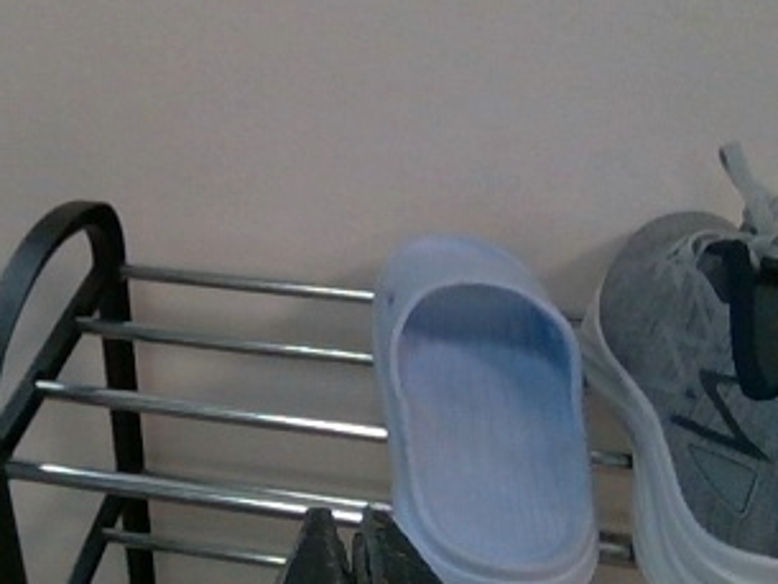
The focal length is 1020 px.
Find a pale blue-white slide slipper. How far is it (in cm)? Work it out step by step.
Pixel: (478, 360)
Edge pixels: (389, 430), (580, 411)
Apparent size = sqrt((580 - 389)^2 + (430 - 411)^2) = 192 px
Actual size ≈ 8.4 cm
Distance from the camera = focal length * actual size / apparent size = 1020 * 8.4 / 192 = 44.6 cm
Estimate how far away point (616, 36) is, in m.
0.502
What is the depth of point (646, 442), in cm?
40.2
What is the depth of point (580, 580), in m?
0.379
